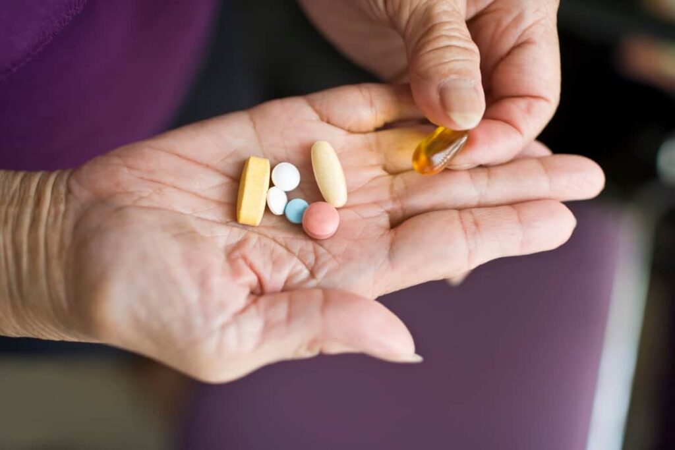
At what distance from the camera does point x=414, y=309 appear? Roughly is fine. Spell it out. Thirty-six centimetres.
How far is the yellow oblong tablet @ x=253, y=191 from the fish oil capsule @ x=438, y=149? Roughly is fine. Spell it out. Six centimetres.
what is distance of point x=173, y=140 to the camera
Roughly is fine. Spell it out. Twenty-nine centimetres.
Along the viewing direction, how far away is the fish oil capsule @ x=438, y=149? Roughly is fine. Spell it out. Twenty-nine centimetres.
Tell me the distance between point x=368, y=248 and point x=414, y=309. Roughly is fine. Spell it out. Nine centimetres.
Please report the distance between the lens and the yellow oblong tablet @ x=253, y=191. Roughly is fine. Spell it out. Twenty-eight centimetres.
